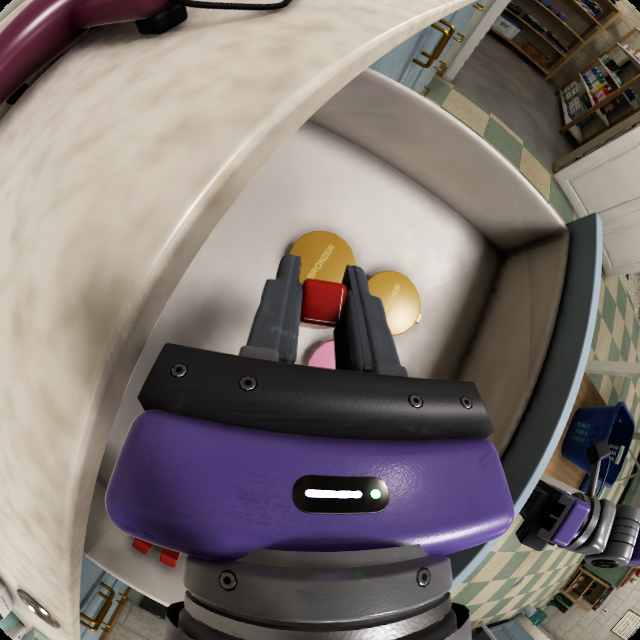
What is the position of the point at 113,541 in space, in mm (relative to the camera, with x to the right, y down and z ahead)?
(-237, 254, 164)

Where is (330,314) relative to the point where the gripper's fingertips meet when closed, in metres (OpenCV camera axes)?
(0.005, 0.020, -0.034)

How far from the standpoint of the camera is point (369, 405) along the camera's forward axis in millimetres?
62

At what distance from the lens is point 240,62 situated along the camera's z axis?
0.09 metres

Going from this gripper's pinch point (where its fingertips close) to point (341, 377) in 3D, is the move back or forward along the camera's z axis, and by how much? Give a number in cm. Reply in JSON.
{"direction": "back", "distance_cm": 8.4}

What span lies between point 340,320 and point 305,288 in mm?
21

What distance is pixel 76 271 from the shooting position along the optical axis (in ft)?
0.26

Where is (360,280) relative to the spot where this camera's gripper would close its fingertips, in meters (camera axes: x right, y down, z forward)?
(0.020, 0.002, -0.021)

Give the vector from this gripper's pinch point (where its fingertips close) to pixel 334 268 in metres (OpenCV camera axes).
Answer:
(0.015, -0.031, 0.121)

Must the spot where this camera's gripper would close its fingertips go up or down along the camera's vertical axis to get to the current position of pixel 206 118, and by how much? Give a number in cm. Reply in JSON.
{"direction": "up", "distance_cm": 6.8}

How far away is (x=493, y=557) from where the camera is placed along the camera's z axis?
1.01 m

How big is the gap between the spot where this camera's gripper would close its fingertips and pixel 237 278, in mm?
154

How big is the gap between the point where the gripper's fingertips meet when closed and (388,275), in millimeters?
150

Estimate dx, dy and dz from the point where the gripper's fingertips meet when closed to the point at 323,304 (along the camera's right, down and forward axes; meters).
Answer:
(0.002, 0.015, -0.034)

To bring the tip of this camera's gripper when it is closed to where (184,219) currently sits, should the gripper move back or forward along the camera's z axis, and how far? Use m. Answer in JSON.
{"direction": "back", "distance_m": 0.065}

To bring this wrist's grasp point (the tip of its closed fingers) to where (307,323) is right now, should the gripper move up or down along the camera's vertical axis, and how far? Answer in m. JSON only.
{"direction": "down", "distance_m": 0.024}

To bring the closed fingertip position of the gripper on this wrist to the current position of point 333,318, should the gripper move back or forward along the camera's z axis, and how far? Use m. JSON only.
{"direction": "back", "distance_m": 0.034}

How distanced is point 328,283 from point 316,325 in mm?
21

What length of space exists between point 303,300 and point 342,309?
1.8cm

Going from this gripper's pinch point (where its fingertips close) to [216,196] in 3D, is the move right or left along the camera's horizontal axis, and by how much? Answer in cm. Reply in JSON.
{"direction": "left", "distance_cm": 4.1}
